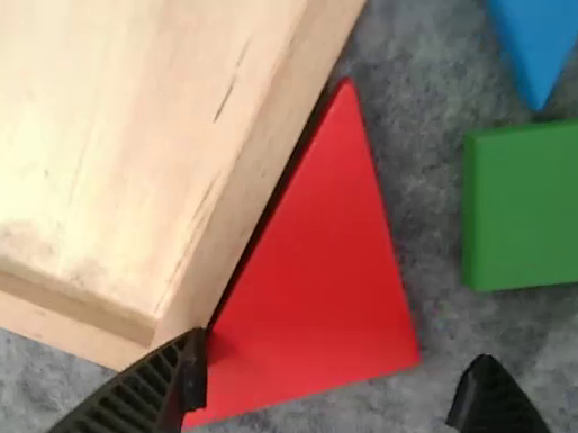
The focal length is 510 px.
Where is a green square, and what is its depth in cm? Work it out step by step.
Location: (529, 188)
Opposite edges: (528, 126), (528, 286)
Size in pixels = 286 - 126 = 160 px
Actual size ≈ 3.5 cm
Distance from the camera = focal length * actual size / size in pixels = 510 * 3.5 / 160 = 11.2 cm
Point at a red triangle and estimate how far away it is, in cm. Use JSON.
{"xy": [314, 321], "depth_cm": 11.8}
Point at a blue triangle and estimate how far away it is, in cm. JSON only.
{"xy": [539, 28], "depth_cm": 9.7}
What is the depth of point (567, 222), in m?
0.109
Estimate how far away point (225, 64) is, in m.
0.106
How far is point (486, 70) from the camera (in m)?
0.108
